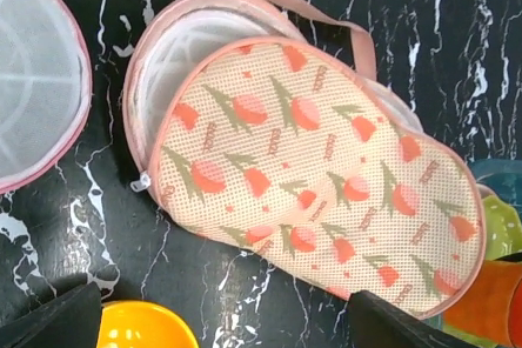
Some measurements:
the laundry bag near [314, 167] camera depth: 37cm
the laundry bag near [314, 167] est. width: 30cm
